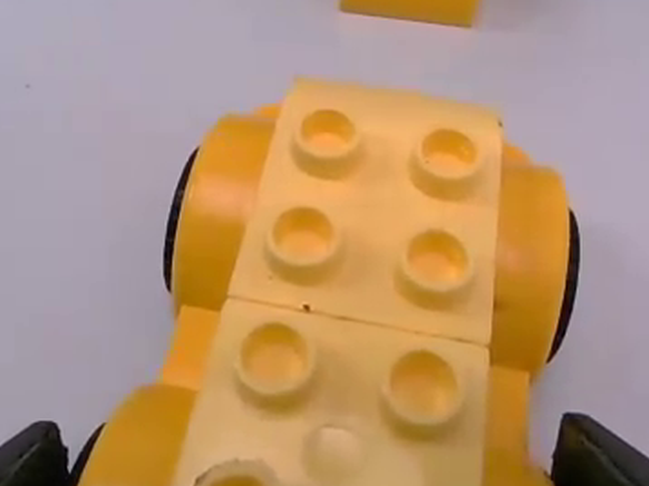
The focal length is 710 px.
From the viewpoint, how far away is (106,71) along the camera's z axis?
15.7cm

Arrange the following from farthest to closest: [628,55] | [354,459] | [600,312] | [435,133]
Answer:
1. [628,55]
2. [600,312]
3. [435,133]
4. [354,459]

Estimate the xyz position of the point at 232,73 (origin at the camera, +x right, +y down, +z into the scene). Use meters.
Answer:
(-0.021, -0.038, 0.158)

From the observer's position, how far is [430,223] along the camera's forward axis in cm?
9.0

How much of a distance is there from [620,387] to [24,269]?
10.8 cm

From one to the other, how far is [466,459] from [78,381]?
0.07 m

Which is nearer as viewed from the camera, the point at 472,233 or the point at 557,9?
the point at 472,233

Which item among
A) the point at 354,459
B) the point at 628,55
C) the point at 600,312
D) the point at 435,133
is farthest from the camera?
the point at 628,55

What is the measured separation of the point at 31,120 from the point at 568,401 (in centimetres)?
11.9

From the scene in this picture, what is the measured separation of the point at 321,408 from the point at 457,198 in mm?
33

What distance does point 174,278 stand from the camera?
9.9 centimetres

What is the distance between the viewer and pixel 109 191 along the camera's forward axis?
14.0 cm

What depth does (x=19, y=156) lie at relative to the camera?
0.14 meters

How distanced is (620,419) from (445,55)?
87 millimetres

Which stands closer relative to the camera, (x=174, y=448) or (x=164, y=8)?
(x=174, y=448)

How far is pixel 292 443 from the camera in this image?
0.07 metres

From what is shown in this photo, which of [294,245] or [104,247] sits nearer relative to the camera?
[294,245]

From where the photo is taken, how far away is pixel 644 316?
0.13 metres

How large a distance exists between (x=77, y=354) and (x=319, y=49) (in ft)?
0.28

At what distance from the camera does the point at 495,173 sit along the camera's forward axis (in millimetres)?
95

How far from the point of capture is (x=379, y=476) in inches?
2.90

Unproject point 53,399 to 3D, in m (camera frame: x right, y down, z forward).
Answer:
(-0.045, 0.026, 0.118)

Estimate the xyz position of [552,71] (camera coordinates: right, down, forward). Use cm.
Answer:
(5.2, -3.9, 16.2)
